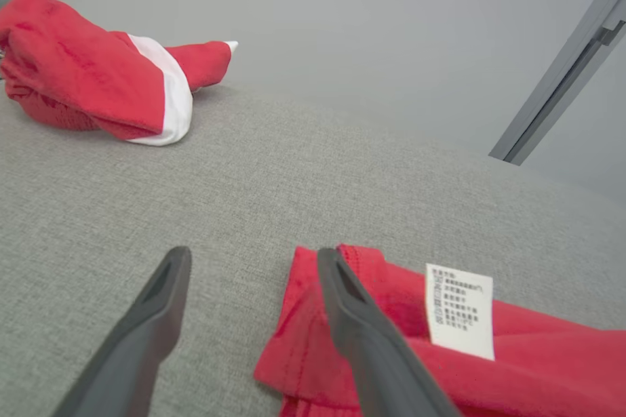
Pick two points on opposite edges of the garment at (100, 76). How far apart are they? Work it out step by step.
True size ≈ 7.5 cm
Edges: (89, 129), (111, 32)
Apparent size = √((111 - 89)² + (129 - 32)²) = 99 px
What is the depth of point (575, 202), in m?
0.284
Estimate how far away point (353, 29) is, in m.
0.559
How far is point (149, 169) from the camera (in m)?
0.219
